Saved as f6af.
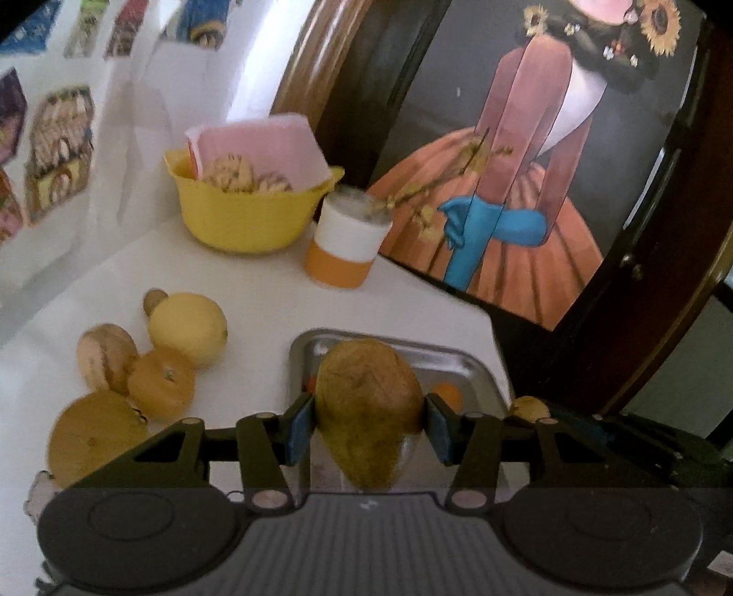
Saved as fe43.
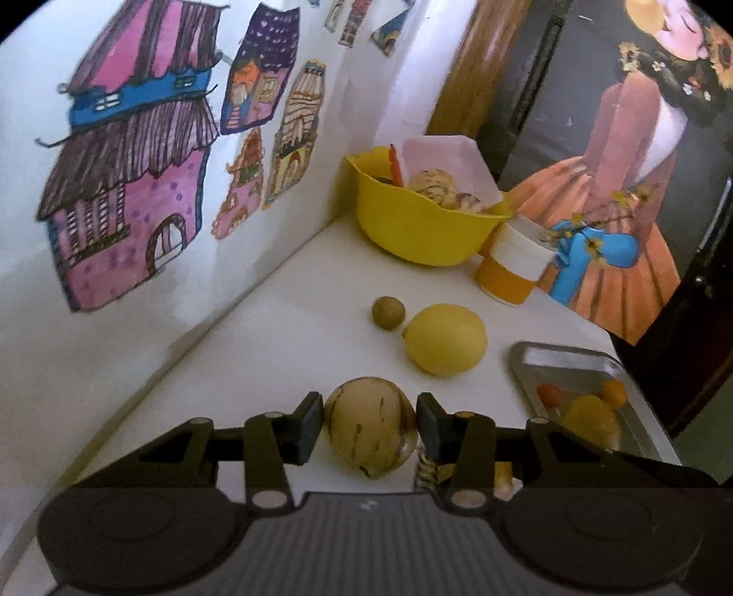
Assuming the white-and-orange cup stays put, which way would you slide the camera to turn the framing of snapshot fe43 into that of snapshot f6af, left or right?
Right.

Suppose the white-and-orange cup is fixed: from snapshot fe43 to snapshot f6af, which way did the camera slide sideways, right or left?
Right.

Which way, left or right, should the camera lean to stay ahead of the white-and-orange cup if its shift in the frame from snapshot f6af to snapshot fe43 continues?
Right.

